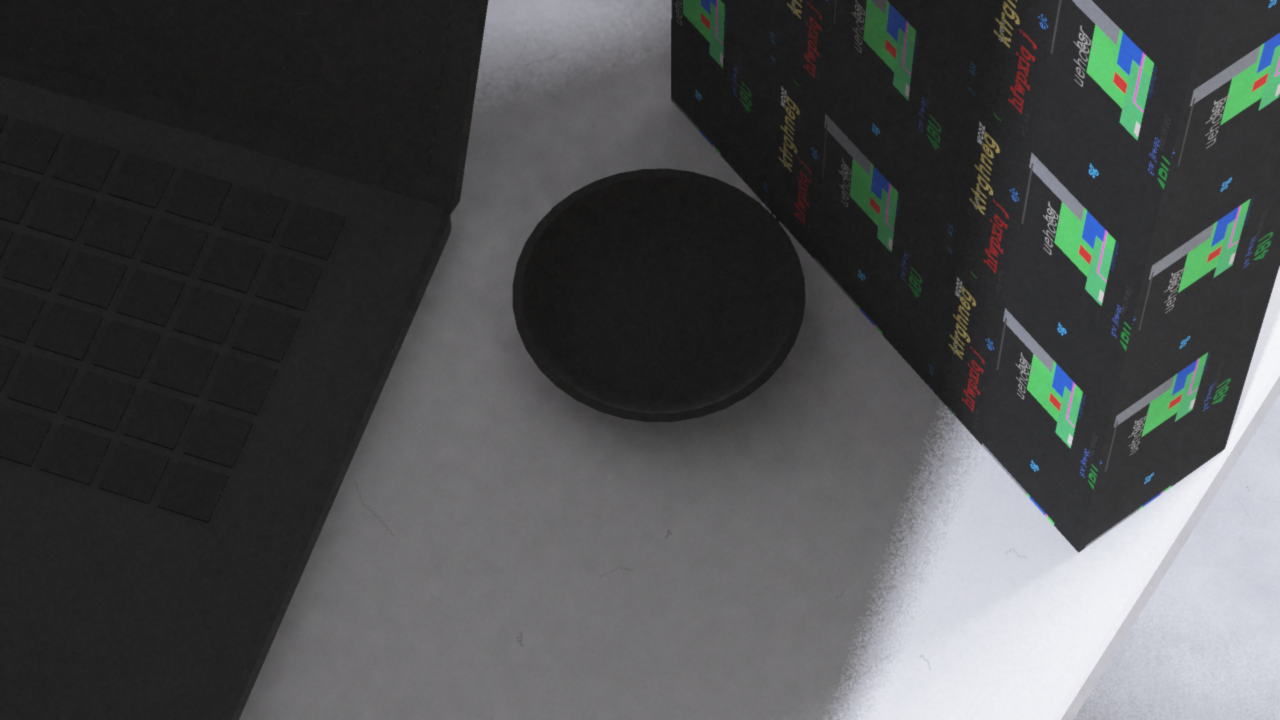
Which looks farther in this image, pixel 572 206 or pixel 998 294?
pixel 572 206

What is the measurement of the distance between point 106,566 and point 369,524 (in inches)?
3.10

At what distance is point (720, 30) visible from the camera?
1062mm

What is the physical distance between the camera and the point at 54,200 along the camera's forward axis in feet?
3.608

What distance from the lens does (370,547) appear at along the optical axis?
1.056 meters

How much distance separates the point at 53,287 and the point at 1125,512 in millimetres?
332

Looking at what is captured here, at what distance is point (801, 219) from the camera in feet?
3.584

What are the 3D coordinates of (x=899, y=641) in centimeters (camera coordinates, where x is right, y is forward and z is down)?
(7.6, 104.0, 8.2)

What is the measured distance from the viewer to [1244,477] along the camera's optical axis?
1766 mm

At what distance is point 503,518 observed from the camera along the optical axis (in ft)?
3.478

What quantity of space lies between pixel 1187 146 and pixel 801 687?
9.47 inches

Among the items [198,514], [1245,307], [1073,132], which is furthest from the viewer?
[198,514]

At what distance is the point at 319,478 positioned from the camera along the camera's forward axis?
1.053m

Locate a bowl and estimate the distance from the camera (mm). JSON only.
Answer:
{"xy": [658, 295], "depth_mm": 1092}

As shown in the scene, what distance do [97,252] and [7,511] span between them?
0.299ft

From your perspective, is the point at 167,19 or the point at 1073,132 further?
the point at 167,19

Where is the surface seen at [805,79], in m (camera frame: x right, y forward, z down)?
(0.048, 1.028, -0.081)

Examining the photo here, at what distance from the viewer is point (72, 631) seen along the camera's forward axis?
1.030m
